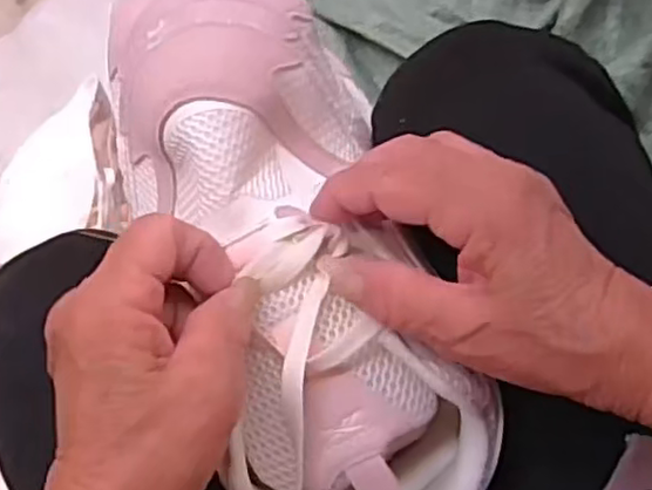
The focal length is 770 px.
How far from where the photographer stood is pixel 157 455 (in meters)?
0.23

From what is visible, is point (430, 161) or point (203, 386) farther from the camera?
point (430, 161)

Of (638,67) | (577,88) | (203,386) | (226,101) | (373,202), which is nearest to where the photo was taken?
(203,386)

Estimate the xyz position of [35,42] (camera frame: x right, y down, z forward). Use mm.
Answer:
(-313, -218, 840)

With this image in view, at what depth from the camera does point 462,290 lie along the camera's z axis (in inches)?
10.07

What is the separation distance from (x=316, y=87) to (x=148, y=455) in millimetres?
170

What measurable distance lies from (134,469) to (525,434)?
197mm

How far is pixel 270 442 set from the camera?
298mm

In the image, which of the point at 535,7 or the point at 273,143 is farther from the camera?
the point at 535,7

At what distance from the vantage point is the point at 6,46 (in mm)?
845

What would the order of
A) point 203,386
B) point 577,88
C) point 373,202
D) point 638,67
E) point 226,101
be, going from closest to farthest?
point 203,386, point 373,202, point 226,101, point 577,88, point 638,67

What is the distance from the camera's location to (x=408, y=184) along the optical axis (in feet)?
0.85

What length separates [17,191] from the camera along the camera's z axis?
0.77m

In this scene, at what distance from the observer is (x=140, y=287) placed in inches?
9.74

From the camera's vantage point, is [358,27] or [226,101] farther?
[358,27]

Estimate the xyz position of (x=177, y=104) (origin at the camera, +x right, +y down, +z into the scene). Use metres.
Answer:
(-0.058, -0.055, 0.303)

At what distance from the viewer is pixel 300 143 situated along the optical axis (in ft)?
1.07

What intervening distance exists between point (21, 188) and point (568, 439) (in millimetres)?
615

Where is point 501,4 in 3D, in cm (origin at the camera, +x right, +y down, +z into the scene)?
(17.3, -23.7, 76.7)

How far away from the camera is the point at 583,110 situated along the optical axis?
333mm

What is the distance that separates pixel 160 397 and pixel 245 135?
116mm

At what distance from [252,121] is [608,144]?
15.5 cm

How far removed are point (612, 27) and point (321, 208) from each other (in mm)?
571
